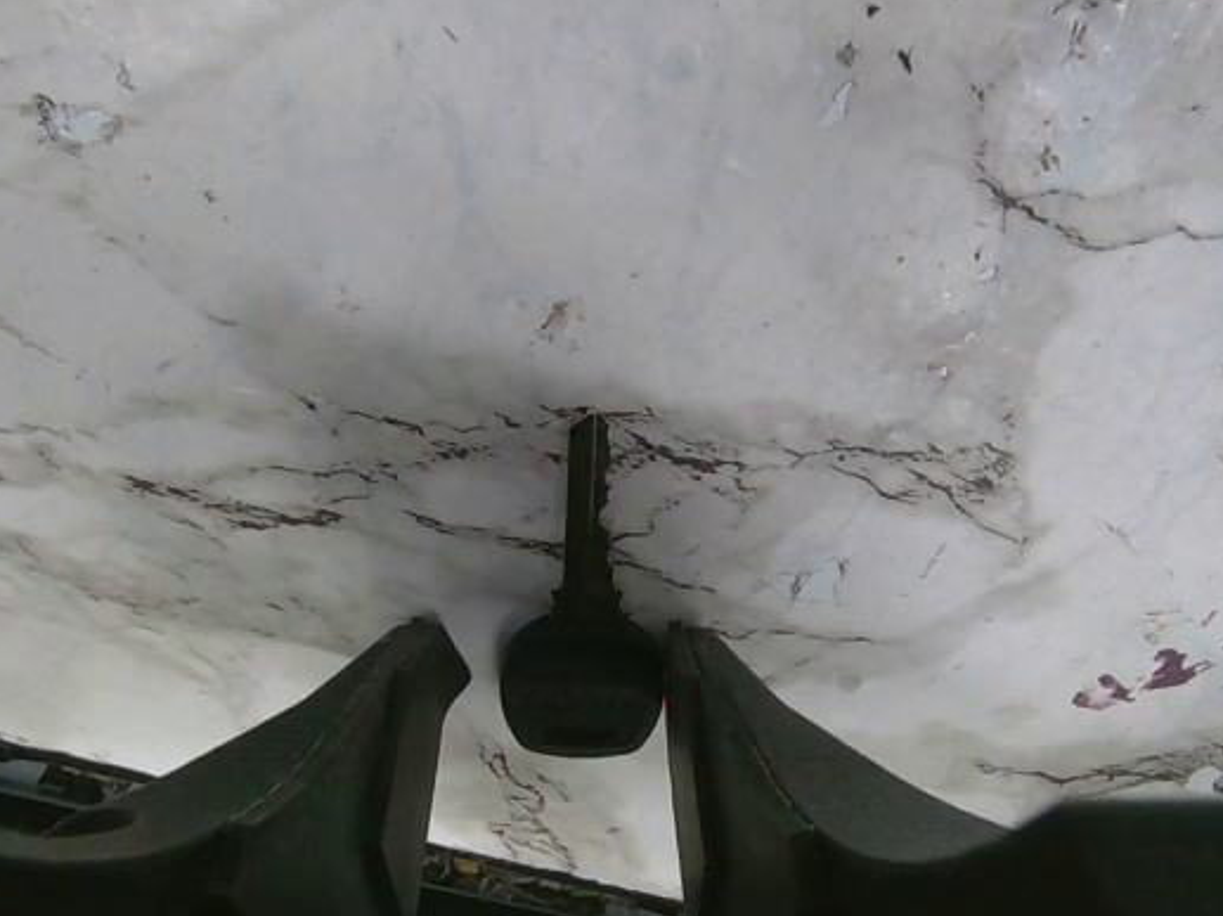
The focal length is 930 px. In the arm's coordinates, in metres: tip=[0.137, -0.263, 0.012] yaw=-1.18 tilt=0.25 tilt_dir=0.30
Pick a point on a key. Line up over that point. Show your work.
Key: at (583, 682)
Where the gripper would land: (552, 647)
Offset right in the image ≈ 0.005 m
Offset up in the image ≈ -0.002 m
Image right, in the arm's axes = (cos(yaw), sin(yaw)) = (cos(-1.18), sin(-1.18)) = (0.381, -0.925)
Image up, in the arm's axes = (-sin(yaw), cos(yaw)) = (0.925, 0.381)
Move = offset right × image right + offset up × image up = 0.005 × (0.381, -0.925) + (-0.002) × (0.925, 0.381) = (0.000, -0.005) m
Target = tip + move = (0.137, -0.263) + (0.000, -0.005) = (0.137, -0.268) m
Distance to move = √(0.000² + (-0.005)²) = 0.005 m
Lined up to begin with (within 0.02 m)? 0.005 < 0.02, so yes
